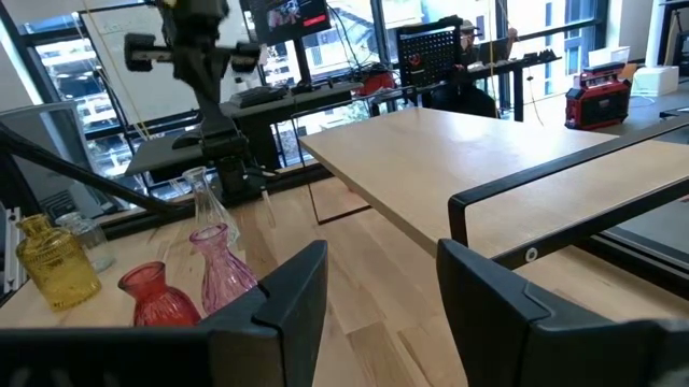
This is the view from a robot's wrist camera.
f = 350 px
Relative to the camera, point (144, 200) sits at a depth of 0.681 meters.
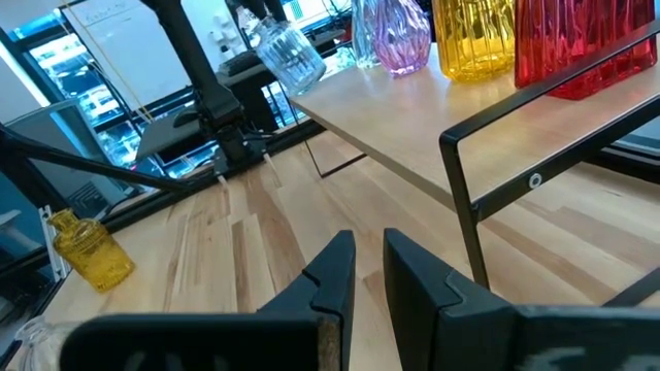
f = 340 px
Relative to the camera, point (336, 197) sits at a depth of 0.493 meters.
